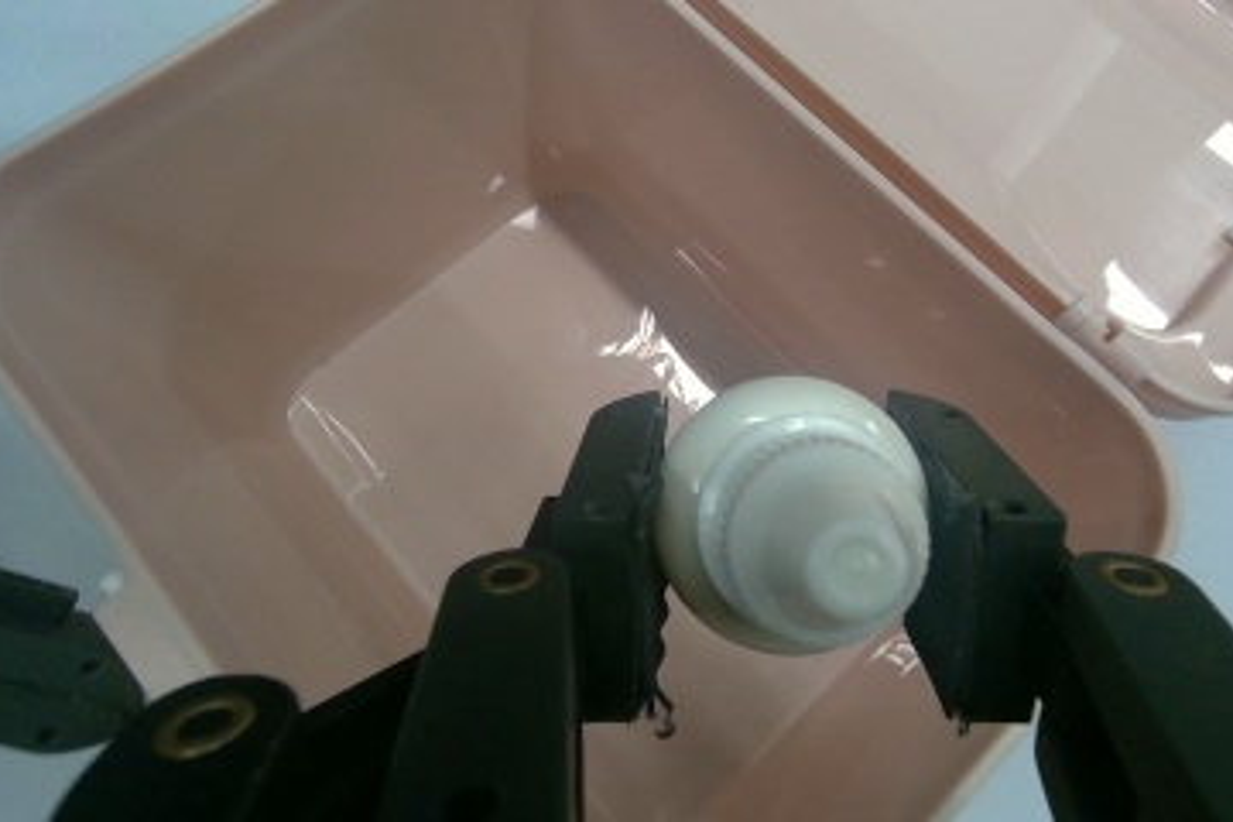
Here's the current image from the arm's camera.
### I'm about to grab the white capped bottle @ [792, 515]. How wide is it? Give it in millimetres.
About 29 mm, judging by the image.

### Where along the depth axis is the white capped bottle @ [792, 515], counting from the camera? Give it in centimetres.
Approximately 8 cm.

